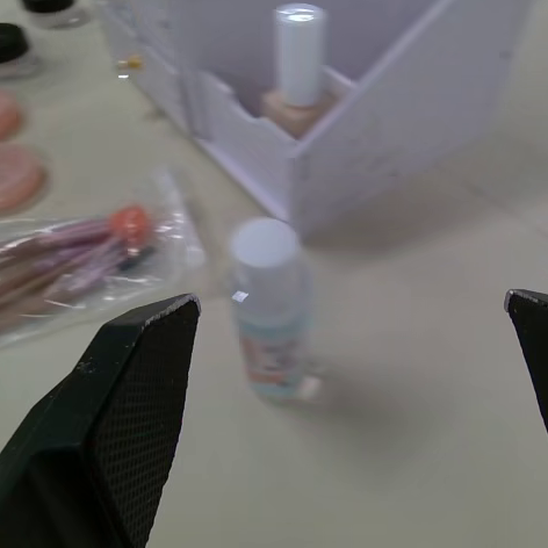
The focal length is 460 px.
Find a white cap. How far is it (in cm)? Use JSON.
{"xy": [298, 22], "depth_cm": 21.3}
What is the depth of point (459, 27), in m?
0.24
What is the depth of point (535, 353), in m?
0.09
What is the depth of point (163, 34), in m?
0.28
